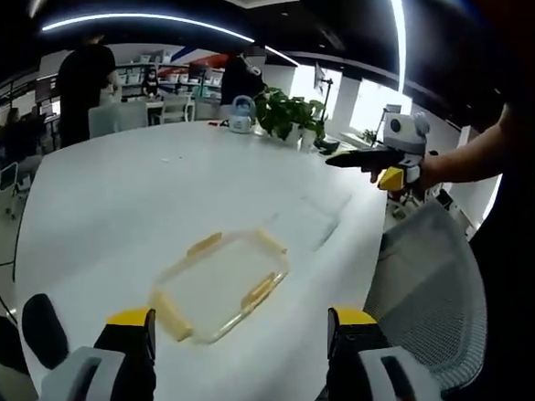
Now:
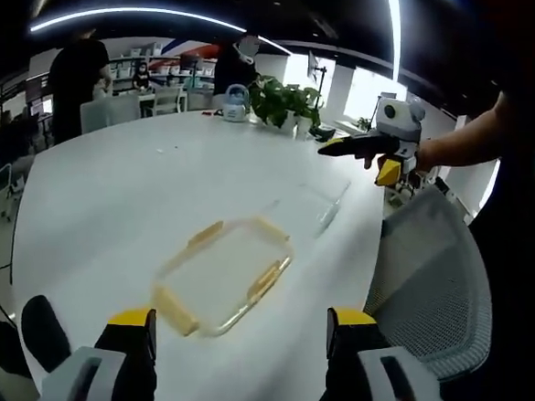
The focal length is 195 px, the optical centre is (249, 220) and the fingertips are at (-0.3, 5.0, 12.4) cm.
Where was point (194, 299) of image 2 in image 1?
[190, 306]
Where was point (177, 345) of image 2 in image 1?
[172, 350]
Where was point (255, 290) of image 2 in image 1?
[249, 301]
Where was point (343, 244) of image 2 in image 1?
[342, 257]
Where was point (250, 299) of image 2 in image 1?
[243, 309]
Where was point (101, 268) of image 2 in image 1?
[103, 270]
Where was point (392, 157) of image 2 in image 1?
[396, 165]
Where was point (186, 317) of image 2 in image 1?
[181, 323]
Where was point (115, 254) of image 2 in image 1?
[117, 258]
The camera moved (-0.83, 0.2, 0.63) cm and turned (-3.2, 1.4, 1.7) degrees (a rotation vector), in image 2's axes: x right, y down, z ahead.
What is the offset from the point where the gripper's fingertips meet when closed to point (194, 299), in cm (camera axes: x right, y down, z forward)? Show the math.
Match in image 1: (190, 306)
Lens distortion: too large to triangulate
Depth by eye ≈ 19.7 cm
Right of the camera ≈ -6.1 cm
Down from the camera ≈ 8.7 cm
From the fingertips = (right, down, depth) - fingertips = (-6.1, 8.7, 19.7) - (-0.3, 5.0, 12.4) = (-5.8, 3.7, 7.3) cm
If I closed now, would that point be between the fingertips? no
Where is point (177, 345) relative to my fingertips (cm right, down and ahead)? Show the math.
Match in image 1: (172, 350)
Lens distortion: too large to triangulate
Depth by eye ≈ 15.2 cm
Right of the camera ≈ -7.0 cm
Down from the camera ≈ 12.3 cm
From the fingertips = (right, down, depth) - fingertips = (-7.0, 12.3, 15.2) - (-0.3, 5.0, 12.4) = (-6.7, 7.3, 2.8) cm
If I closed now, would that point be between the fingertips? no
